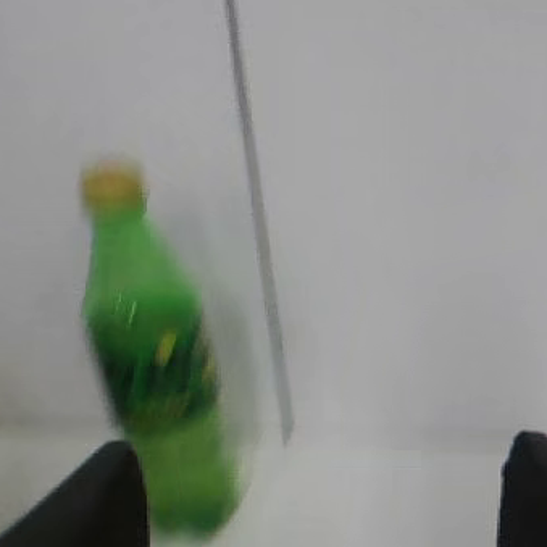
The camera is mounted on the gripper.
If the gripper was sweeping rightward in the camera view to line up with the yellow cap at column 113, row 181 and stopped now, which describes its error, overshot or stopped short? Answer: Overshot
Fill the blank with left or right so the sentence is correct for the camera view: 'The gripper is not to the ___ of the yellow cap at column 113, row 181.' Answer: Left
